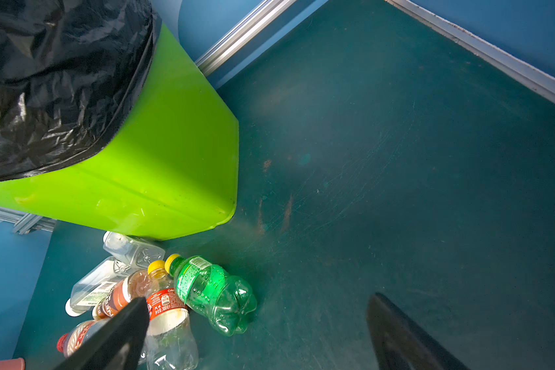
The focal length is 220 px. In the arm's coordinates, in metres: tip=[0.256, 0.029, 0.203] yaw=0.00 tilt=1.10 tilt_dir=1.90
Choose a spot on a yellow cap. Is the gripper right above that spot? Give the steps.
Yellow cap: at (155, 266)
Going straight down, the gripper lands at: (343, 314)
Offset right in the picture ≈ -0.280 m
Offset up in the picture ≈ 0.070 m
Picture right, in the arm's axes = (cos(yaw), sin(yaw)) = (cos(0.00), sin(0.00)) = (1.000, 0.000)
Picture up, in the arm's axes = (-sin(yaw), cos(yaw)) = (0.000, 1.000)
Move = offset right × picture right + offset up × picture up = -0.280 × (1.000, 0.000) + 0.070 × (0.000, 1.000) = (-0.280, 0.070) m
New position = tip + move = (0.256, 0.029) + (-0.280, 0.070) = (-0.024, 0.099) m
Length of the move = √((-0.280)² + 0.070²) = 0.289 m
Lined up (within 0.02 m)? 0.289 ≥ 0.02, so no
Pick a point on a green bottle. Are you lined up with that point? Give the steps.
Green bottle: at (217, 293)
Going straight down, the gripper lands at: (343, 314)
Offset right in the picture ≈ -0.131 m
Offset up in the picture ≈ 0.022 m
Picture right, in the arm's axes = (cos(yaw), sin(yaw)) = (cos(0.00), sin(0.00)) = (1.000, 0.000)
Picture up, in the arm's axes = (-sin(yaw), cos(yaw)) = (0.000, 1.000)
Move = offset right × picture right + offset up × picture up = -0.131 × (1.000, 0.000) + 0.022 × (0.000, 1.000) = (-0.131, 0.022) m
New position = tip + move = (0.256, 0.029) + (-0.131, 0.022) = (0.125, 0.051) m
Length of the move = √((-0.131)² + 0.022²) = 0.133 m
Lined up (within 0.02 m)? 0.133 ≥ 0.02, so no
